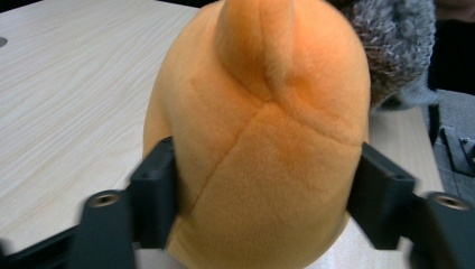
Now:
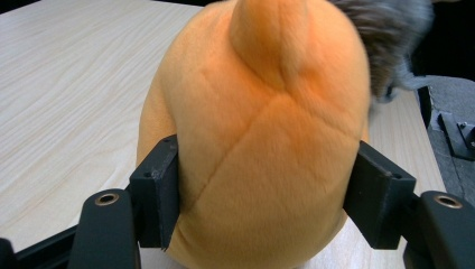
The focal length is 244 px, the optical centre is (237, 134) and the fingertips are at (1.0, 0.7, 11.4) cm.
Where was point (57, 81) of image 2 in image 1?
[70, 79]
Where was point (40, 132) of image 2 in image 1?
[53, 130]
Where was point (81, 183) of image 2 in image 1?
[92, 182]
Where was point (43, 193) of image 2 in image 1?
[55, 190]
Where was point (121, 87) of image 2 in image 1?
[133, 89]
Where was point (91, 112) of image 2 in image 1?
[103, 112]
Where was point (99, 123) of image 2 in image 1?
[111, 124]
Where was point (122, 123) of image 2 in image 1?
[133, 125]
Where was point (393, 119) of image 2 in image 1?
[400, 135]
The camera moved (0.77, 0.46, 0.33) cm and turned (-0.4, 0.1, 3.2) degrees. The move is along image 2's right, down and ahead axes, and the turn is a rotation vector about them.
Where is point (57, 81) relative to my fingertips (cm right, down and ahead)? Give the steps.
In image 1: (70, 79)
Lens distortion: small
Without the rotation = (70, 79) rotated by (0.4, -0.1, -3.2) degrees = (66, 87)
Shift in x = 66 − 57 = 9 px, too small to triangulate
Depth ≈ 25.8 cm
Right of the camera ≈ -19.2 cm
Down from the camera ≈ -5.7 cm
From the fingertips = (right, down, depth) − fingertips = (-19.2, -5.7, 25.8) − (1.0, 0.7, 11.4) = (-20.2, -6.4, 14.4) cm
Would closing now pinch that exact spot? no
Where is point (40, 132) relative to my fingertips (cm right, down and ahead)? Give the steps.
In image 1: (53, 130)
Lens distortion: small
Without the rotation = (53, 130) rotated by (0.4, -0.1, -3.2) degrees = (52, 139)
Shift in x = 52 − 40 = 12 px
Pixels from centre = 52 − 237 = -185 px
Depth = (focal length × move right − pixels from centre × move ahead) ÷ shift = (244 × 0.77 − (-185) × 0.33) ÷ 12 = (187.88 − (-61.05)) ÷ 12 = 248.93 ÷ 12 = 20.7 cm
Right of the camera ≈ -16.9 cm
Down from the camera ≈ -0.2 cm
From the fingertips = (right, down, depth) − fingertips = (-16.9, -0.2, 20.7) − (1.0, 0.7, 11.4) = (-17.9, -0.9, 9.3) cm
Would closing now pinch that exact spot? no
